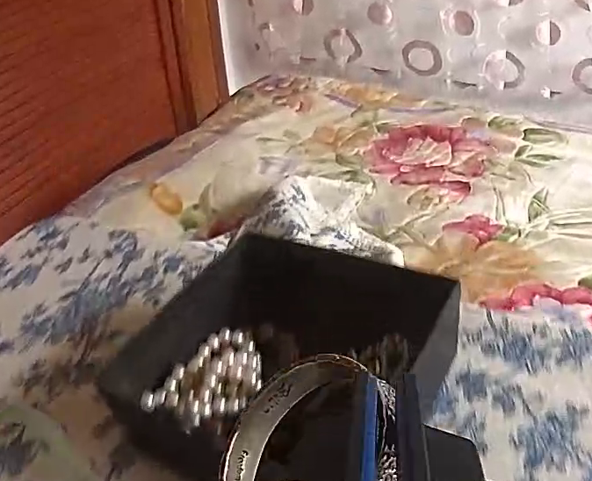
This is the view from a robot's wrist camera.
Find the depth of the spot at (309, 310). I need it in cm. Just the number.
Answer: 30.1
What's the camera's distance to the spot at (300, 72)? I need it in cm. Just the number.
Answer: 224.9
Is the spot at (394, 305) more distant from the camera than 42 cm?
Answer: no
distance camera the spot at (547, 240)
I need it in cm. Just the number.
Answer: 81.5
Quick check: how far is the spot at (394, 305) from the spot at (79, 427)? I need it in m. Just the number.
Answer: 0.188
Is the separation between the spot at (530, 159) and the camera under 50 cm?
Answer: no
